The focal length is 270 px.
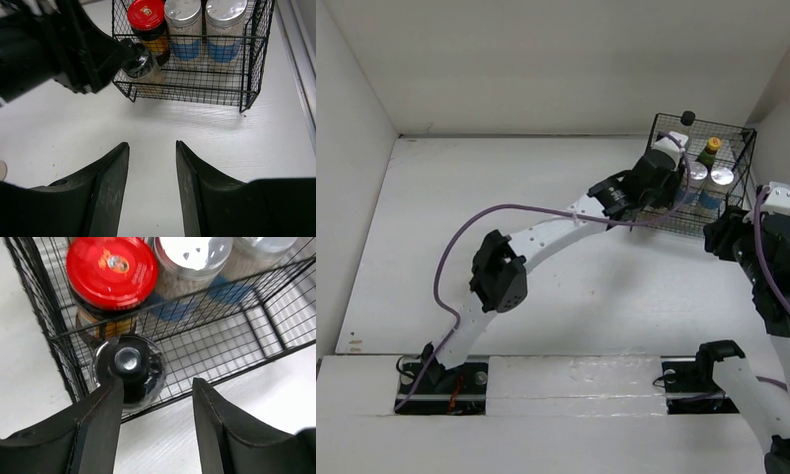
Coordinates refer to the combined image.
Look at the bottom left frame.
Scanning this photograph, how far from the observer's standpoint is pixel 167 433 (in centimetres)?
34.3

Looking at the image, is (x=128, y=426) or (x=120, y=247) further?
(x=128, y=426)

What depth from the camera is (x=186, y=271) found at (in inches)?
7.82

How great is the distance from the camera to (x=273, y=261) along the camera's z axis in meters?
0.224

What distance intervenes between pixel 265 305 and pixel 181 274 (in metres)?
0.203

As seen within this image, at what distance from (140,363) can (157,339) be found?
17.1 cm

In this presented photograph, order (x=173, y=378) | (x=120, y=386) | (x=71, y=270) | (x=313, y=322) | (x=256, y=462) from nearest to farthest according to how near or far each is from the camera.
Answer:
(x=256, y=462)
(x=120, y=386)
(x=71, y=270)
(x=173, y=378)
(x=313, y=322)

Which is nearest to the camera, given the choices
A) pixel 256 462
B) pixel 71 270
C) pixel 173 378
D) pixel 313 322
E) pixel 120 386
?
pixel 256 462

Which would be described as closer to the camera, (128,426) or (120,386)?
(120,386)

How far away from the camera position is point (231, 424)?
0.265ft

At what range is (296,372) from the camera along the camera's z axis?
0.388 metres

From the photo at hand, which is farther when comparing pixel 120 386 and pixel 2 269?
pixel 2 269

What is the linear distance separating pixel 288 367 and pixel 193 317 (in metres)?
0.158

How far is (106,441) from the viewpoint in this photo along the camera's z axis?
0.353 ft

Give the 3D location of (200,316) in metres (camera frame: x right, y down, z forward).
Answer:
(0.058, -0.051, 0.364)

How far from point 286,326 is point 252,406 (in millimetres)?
135

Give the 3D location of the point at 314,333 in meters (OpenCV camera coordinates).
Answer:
(0.240, -0.034, 0.408)

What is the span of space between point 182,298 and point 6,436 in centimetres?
25.8

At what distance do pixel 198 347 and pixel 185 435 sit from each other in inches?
4.58

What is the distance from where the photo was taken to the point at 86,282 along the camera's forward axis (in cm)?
19.1

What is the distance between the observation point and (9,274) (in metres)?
0.363

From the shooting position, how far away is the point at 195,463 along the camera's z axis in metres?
0.339

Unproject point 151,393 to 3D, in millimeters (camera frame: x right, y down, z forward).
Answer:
(-5, 28, 207)
